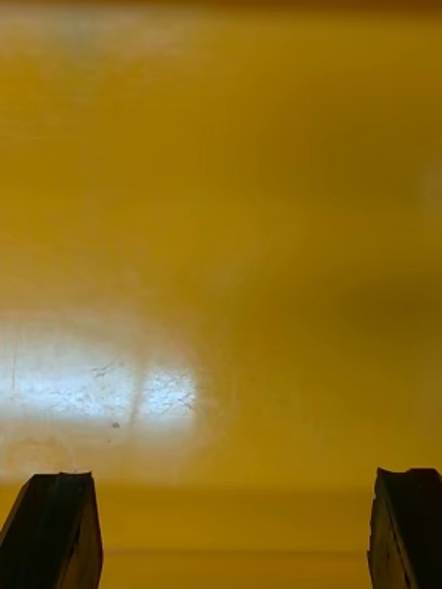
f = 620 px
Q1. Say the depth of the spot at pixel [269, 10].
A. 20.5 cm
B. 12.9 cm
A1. A. 20.5 cm

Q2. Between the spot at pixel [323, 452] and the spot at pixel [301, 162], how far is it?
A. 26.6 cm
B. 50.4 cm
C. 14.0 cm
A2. C. 14.0 cm

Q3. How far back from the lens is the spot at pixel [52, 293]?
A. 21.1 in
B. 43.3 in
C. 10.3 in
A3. C. 10.3 in

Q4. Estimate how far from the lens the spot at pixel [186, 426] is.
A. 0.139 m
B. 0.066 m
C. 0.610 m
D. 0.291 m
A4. D. 0.291 m

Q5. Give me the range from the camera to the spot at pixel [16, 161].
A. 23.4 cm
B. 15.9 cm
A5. A. 23.4 cm

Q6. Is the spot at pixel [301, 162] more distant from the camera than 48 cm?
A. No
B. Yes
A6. A. No

